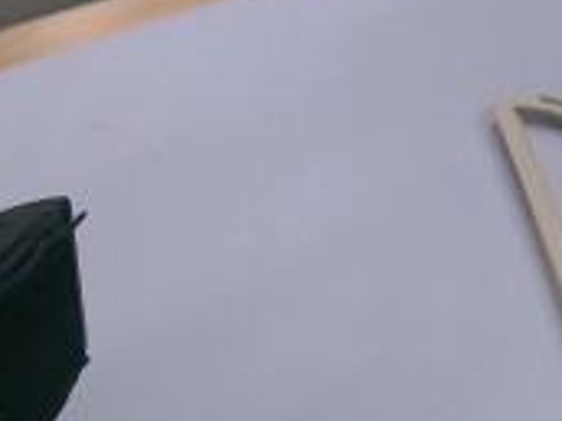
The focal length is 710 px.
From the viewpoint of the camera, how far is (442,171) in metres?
0.38

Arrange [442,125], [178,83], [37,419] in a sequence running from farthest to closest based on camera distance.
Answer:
[178,83], [442,125], [37,419]

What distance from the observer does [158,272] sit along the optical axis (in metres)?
0.32

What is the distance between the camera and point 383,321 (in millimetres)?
300

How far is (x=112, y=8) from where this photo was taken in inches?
22.12

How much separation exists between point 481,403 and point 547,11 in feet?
1.18

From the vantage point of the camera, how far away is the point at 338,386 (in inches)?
10.88

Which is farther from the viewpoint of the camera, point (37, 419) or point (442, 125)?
point (442, 125)

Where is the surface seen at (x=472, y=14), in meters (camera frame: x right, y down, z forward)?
(0.143, -0.147, 0.517)

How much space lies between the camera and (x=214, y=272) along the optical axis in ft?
1.06

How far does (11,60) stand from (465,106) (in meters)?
0.31

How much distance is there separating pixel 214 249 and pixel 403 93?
17.3 centimetres

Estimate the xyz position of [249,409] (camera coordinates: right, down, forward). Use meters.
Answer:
(-0.011, 0.075, 0.268)

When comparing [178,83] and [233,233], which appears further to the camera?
[178,83]

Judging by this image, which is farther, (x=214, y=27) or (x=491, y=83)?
(x=214, y=27)

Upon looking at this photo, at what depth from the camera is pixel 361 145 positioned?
1.298ft

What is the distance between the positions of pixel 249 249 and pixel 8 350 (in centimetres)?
25.6

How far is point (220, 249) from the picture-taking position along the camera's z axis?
33.3cm

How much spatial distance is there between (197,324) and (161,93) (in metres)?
0.18

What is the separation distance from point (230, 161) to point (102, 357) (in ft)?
0.45

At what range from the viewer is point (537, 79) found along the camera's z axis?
44.8 centimetres

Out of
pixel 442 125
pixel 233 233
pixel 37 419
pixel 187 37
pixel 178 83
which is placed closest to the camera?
pixel 37 419

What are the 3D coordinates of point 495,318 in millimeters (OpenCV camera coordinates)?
(92, 46, 301)
